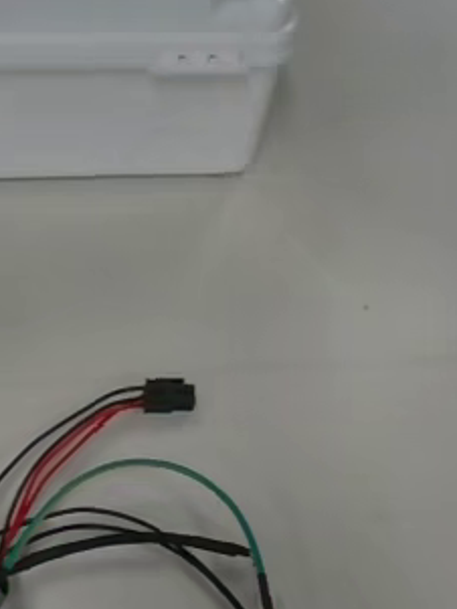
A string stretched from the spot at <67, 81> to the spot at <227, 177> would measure 12 cm.
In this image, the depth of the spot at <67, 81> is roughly 41 cm.
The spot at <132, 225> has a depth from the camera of 45 cm.
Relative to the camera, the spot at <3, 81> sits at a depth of 40 cm.
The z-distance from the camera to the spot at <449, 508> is 37 cm.
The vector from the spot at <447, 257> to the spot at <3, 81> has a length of 26 cm.
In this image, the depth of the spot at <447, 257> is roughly 47 cm.
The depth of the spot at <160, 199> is 47 cm.
